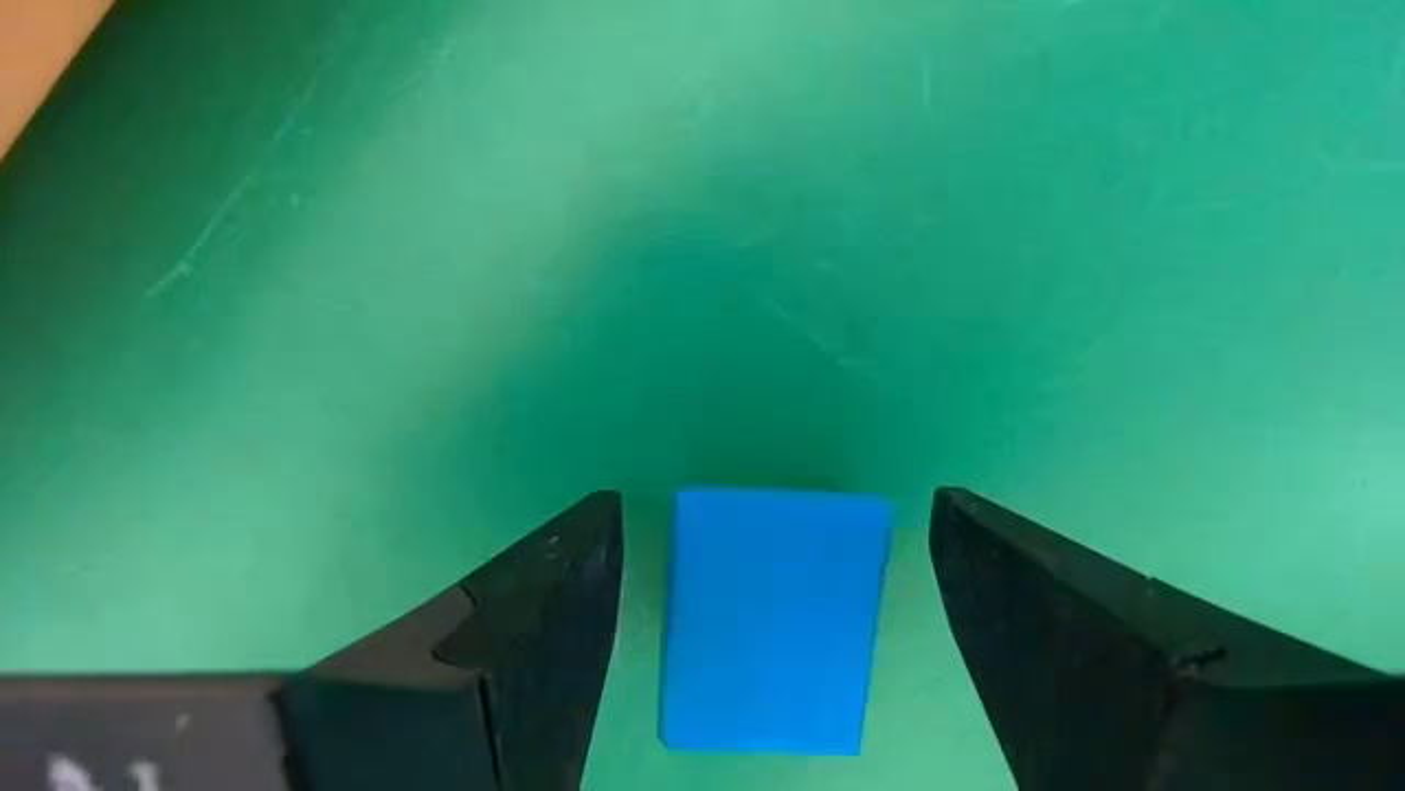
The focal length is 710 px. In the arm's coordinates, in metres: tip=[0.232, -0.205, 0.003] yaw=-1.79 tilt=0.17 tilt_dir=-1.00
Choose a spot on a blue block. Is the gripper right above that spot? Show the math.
Blue block: pixel (773, 620)
Spot straight below the gripper: (774, 526)
Offset right in the image ≈ -0.004 m
Offset up in the image ≈ -0.006 m
Image right, in the arm's axes = (cos(yaw), sin(yaw)) = (cos(-1.79), sin(-1.79)) = (-0.217, -0.976)
Image up, in the arm's axes = (-sin(yaw), cos(yaw)) = (0.976, -0.217)
Move = offset right · image right + offset up · image up = -0.004 · (-0.217, -0.976) + (-0.006) · (0.976, -0.217) = (-0.005, 0.005) m
New position = tip + move = (0.232, -0.205) + (-0.005, 0.005) = (0.227, -0.200) m
Length of the move = √((-0.005)² + 0.005²) = 0.007 m
Lined up (within 0.02 m)? 0.007 < 0.02, so yes
